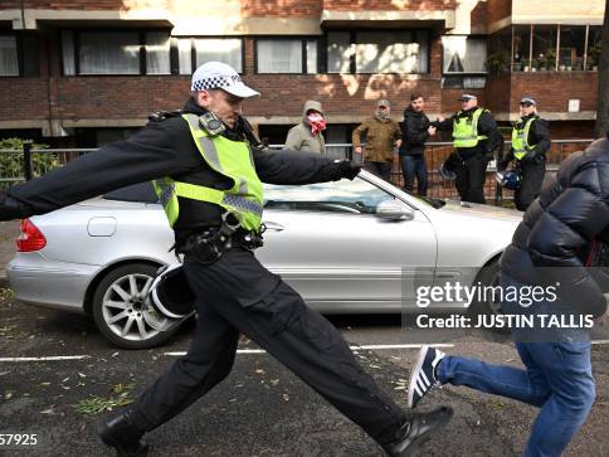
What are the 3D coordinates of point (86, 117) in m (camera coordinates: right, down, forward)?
(-5.77, -2.93, 17.17)

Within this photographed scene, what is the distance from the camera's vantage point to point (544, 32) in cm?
1715

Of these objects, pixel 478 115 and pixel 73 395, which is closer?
pixel 73 395

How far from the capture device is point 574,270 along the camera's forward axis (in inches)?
93.1

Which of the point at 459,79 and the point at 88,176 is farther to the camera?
the point at 459,79

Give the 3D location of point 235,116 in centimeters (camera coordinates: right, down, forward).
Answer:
(-31, -50, 289)

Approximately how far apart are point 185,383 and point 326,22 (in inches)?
581

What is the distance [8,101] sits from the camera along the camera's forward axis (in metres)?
17.2

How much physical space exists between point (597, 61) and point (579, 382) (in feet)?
55.5

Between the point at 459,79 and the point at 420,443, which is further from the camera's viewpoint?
the point at 459,79

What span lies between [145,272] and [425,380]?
271 centimetres

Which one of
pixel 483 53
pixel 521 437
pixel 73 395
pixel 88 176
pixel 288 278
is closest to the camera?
pixel 88 176

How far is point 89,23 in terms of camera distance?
658 inches

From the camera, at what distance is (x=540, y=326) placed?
8.60 ft

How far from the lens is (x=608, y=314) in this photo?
2.56m

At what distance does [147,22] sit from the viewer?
54.5 feet

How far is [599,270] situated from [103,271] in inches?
145

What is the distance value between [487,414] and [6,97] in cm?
1682

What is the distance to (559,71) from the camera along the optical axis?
17.1 m

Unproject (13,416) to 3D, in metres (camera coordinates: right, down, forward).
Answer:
(-1.70, 1.10, 3.81)

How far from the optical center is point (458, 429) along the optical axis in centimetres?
343

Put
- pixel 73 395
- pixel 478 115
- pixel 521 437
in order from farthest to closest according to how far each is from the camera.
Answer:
pixel 478 115
pixel 73 395
pixel 521 437

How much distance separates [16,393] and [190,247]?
2161 mm
